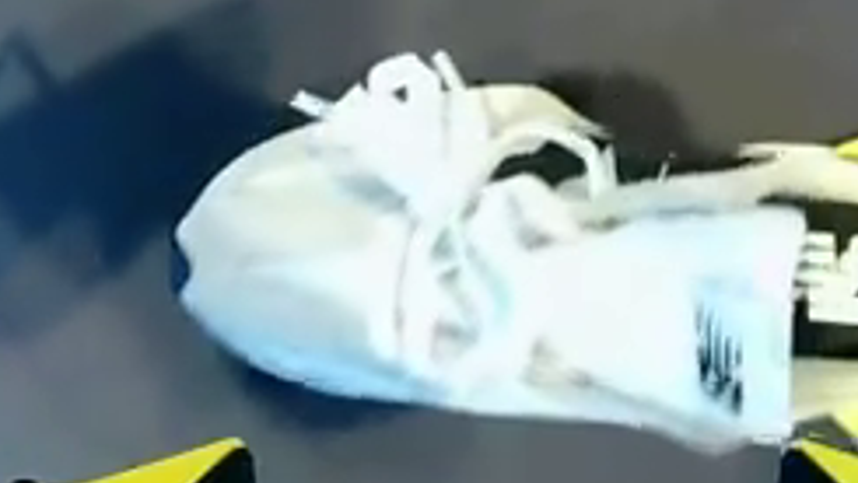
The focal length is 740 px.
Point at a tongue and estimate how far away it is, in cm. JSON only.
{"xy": [663, 306], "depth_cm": 16.5}
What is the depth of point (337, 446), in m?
0.29
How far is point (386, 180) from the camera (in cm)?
21.8
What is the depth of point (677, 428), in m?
0.17
